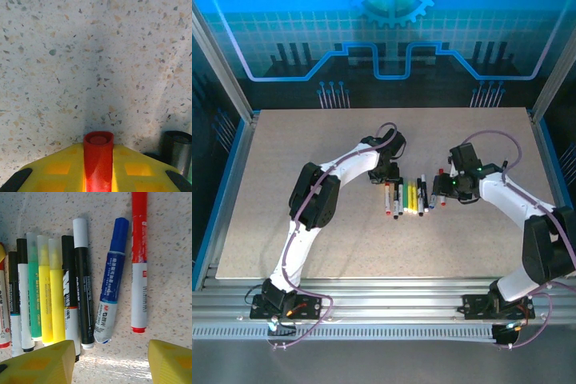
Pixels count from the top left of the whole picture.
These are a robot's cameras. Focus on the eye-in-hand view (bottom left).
Side to side, the width of the blue pen at pixel <110, 291> is about 0.7 inches.
The black-barrelled pen at pixel <84, 295> is roughly 0.6 inches across.
The longest visible dimension of the blue cap at pixel <119, 234> is 1.3 inches.
